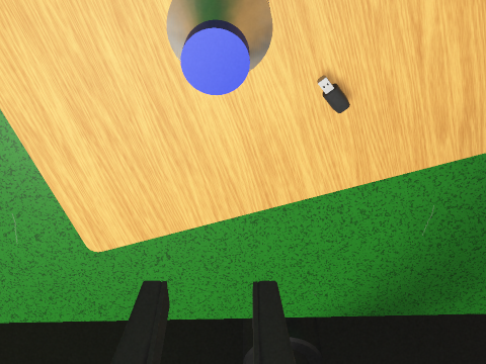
Next: pixel (362,354) or the plug at (333,95), which is closer to the camera? Return JSON.
Answer: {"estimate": "plug at (333,95)"}
Which one is more distant from the lens: the bottle at (219,41) or pixel (15,149)? Return JSON.
Answer: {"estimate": "pixel (15,149)"}
Pixel (83,114) vs pixel (466,265): is the first one farther from the camera? Return JSON.
Answer: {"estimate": false}
Assess if pixel (395,212) is at a larger distance from the camera than pixel (402,85). Return JSON.
Answer: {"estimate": true}
Straight-line distance, the plug at (333,95) to the bottle at (219,41), in m? Return JSON.
Answer: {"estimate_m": 0.201}
